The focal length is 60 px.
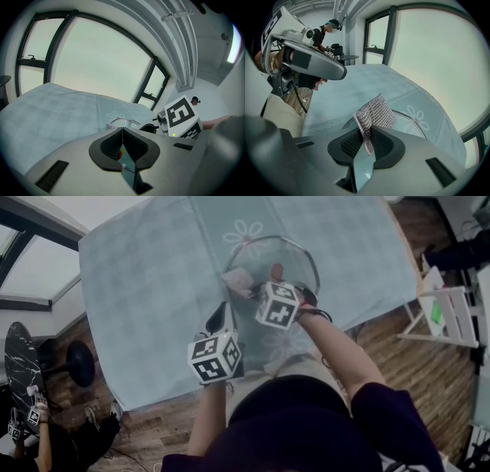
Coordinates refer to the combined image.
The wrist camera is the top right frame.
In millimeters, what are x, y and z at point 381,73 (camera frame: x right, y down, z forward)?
(124, -214, 476)

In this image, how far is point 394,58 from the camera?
861 mm

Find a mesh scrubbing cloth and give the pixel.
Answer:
(375, 113)

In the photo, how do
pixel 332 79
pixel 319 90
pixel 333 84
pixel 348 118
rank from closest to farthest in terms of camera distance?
1. pixel 332 79
2. pixel 348 118
3. pixel 319 90
4. pixel 333 84

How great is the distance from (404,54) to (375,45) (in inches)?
32.35

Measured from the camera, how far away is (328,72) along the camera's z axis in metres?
0.065

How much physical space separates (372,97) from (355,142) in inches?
7.90

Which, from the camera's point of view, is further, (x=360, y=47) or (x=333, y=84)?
(x=360, y=47)

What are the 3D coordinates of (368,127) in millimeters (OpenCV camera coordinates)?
(2, 53, 96)

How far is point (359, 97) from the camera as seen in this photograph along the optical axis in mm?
251

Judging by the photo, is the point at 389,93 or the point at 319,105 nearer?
the point at 319,105

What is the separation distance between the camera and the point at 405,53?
2.142ft

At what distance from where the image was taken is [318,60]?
50mm

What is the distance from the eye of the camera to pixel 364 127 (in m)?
0.092

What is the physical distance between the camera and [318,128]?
14.0cm

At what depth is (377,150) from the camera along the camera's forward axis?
0.264 ft

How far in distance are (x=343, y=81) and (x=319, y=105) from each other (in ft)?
0.634

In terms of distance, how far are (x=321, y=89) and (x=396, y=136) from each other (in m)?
0.372
